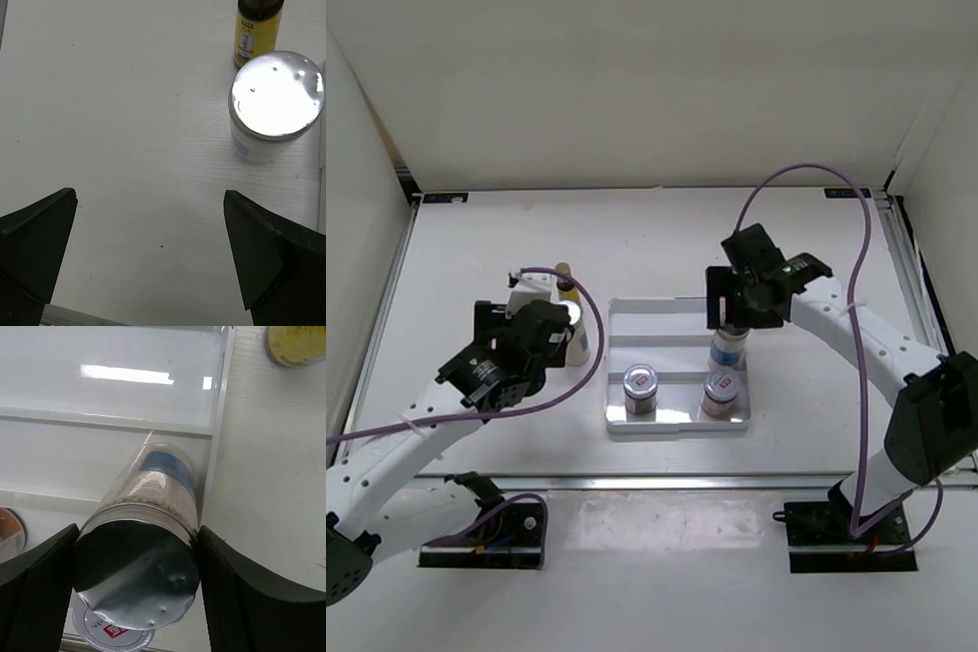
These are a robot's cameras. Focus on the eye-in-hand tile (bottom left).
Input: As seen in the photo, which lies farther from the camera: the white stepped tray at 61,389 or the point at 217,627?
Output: white stepped tray at 61,389
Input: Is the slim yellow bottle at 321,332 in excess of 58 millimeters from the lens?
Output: yes
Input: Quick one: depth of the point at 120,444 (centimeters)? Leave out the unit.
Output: 25.9
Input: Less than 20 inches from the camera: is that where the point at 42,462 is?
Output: yes
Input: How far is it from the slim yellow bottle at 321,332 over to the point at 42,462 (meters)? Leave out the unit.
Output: 0.230
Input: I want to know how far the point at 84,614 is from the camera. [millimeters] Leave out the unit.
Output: 205
